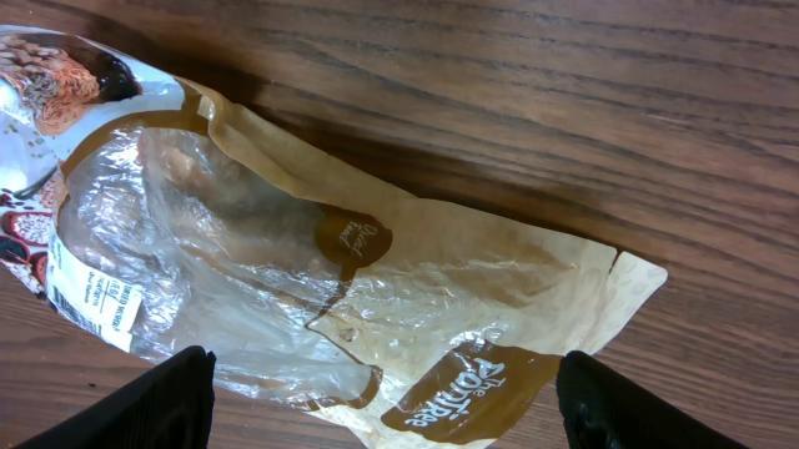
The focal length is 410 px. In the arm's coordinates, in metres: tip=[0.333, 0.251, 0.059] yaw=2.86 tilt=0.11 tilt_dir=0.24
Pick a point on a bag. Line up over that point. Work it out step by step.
Bag: at (326, 268)
Going straight down, the gripper lands at: (405, 295)
Gap right in the picture ≈ -0.023 m
Gap up in the picture ≈ 0.009 m
Picture right, in the arm's axes = (cos(yaw), sin(yaw)) = (cos(2.86), sin(2.86)) = (-0.961, 0.278)
Picture up, in the arm's axes = (-sin(yaw), cos(yaw)) = (-0.278, -0.961)
Move = gap right * picture right + gap up * picture up = -0.023 * (-0.961, 0.278) + 0.009 * (-0.278, -0.961) = (0.020, -0.015) m
New position = tip + move = (0.333, 0.251) + (0.020, -0.015) = (0.353, 0.236) m
Length of the move = sqrt(0.020^2 + (-0.015)^2) = 0.025 m
Lined up already (within 0.02 m)? 0.025 >= 0.02, so no
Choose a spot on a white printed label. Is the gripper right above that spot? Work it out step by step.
White printed label: at (94, 301)
Going straight down, the gripper lands at: (405, 295)
Gap right in the picture ≈ -0.107 m
Gap up in the picture ≈ -0.012 m
Picture right, in the arm's axes = (cos(yaw), sin(yaw)) = (cos(2.86), sin(2.86)) = (-0.961, 0.278)
Picture up, in the arm's axes = (-sin(yaw), cos(yaw)) = (-0.278, -0.961)
Move = gap right * picture right + gap up * picture up = -0.107 * (-0.961, 0.278) + (-0.012) * (-0.278, -0.961) = (0.106, -0.018) m
New position = tip + move = (0.333, 0.251) + (0.106, -0.018) = (0.439, 0.233) m
Length of the move = sqrt(0.106^2 + (-0.018)^2) = 0.108 m
Lined up (within 0.02 m)? 0.108 >= 0.02, so no
